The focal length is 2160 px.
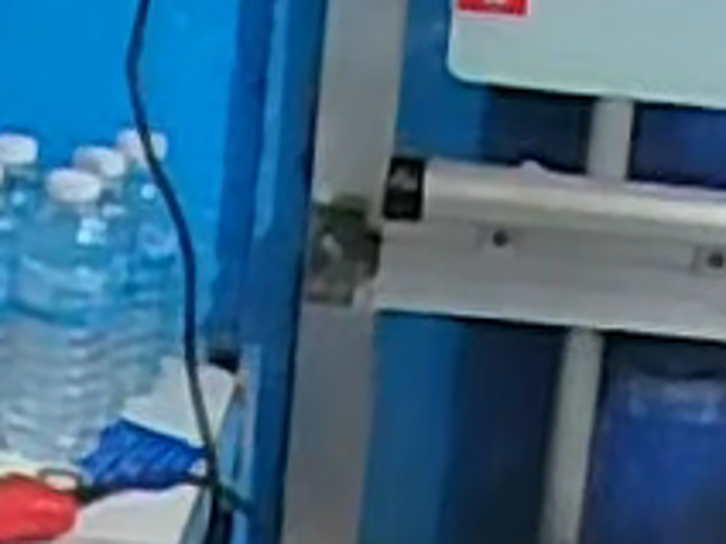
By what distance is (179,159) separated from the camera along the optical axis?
140.9 cm

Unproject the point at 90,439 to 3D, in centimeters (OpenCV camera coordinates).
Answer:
(-16.6, 10.2, 135.3)

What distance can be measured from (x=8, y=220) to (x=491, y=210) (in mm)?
299

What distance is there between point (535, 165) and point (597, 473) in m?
0.97

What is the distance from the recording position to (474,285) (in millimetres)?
1402

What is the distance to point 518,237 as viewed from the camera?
1372 mm

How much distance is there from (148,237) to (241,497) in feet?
0.58

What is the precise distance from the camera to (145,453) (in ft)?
4.34

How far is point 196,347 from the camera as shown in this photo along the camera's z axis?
142.6cm

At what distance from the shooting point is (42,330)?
4.225 ft

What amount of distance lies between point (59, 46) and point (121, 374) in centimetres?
21.5

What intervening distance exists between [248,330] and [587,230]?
9.44 inches

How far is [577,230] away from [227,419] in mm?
258

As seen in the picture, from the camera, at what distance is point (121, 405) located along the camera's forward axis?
1354mm

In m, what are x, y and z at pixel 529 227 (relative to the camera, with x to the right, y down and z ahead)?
(0.106, -0.028, 1.370)

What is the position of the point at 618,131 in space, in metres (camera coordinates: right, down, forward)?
(0.174, -0.095, 1.459)

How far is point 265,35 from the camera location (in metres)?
1.40

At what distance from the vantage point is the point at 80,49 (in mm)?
1385
